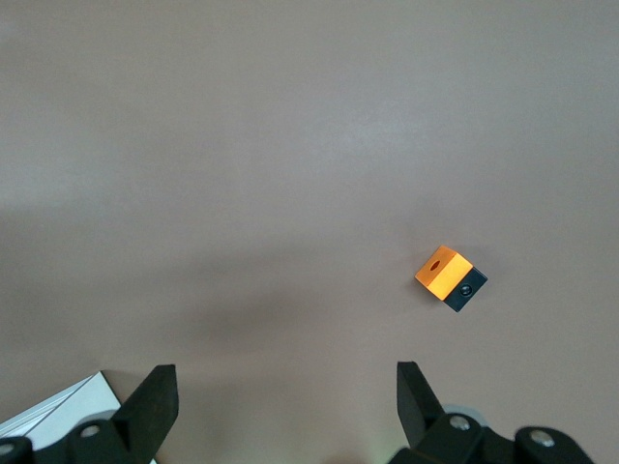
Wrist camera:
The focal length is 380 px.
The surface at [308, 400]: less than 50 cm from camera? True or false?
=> False.
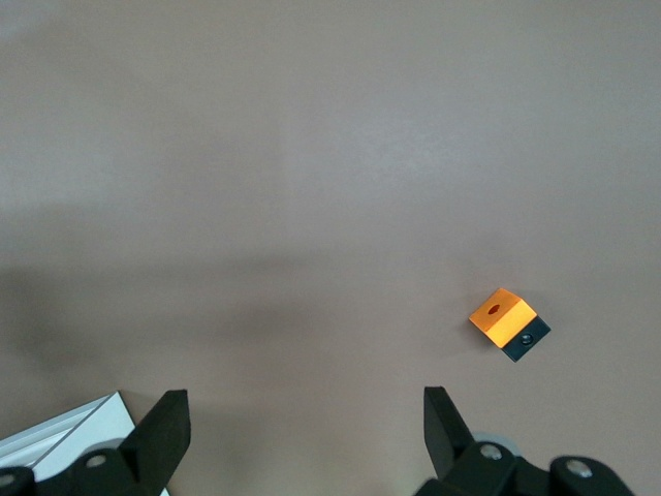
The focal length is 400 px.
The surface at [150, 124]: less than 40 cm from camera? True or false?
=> False.
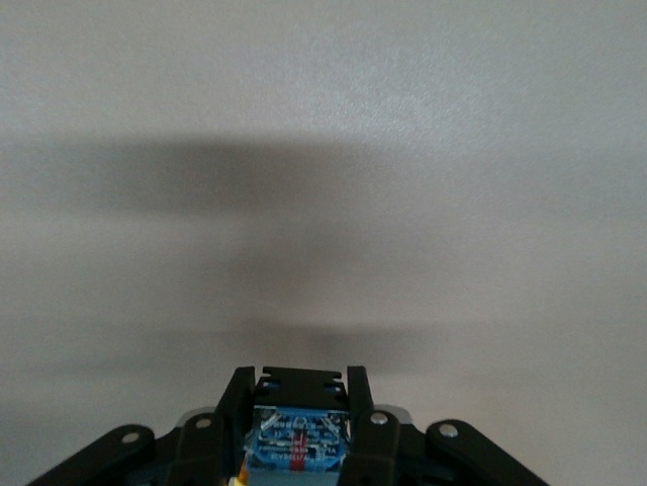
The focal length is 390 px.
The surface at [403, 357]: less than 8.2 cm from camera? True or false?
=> False.
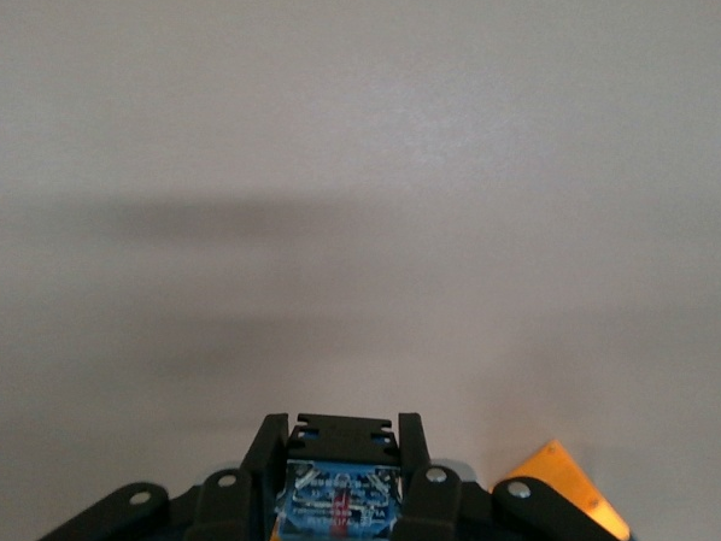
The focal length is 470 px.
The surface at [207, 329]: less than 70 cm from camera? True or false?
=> True.
